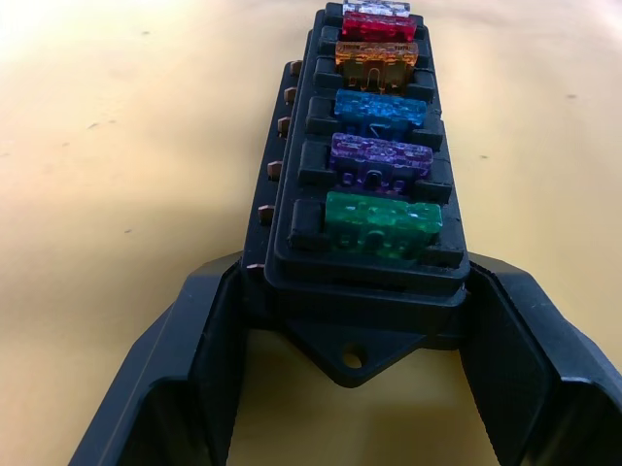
(1) What 3D move in camera directions (left/right, up/down, forward/back) takes the green fuse near column 362, row 223 to the position of the blue fuse near column 370, row 116? I need it in cm.
Solution: right: 0.6 centimeters, then up: 2.8 centimeters, then forward: 2.7 centimeters
(2) If the green fuse near column 362, row 223 were slid to the red fuse near column 362, row 26, which way would it move in the image, down or up?
Solution: up
(3) The red fuse near column 362, row 26 stays put; to reach it, must the green fuse near column 362, row 223 move farther from the camera or closer to it?
Solution: farther
(4) quick one: in the image, would the red fuse near column 362, row 26 go down or up to get to the purple fuse near column 381, row 165?
Solution: down
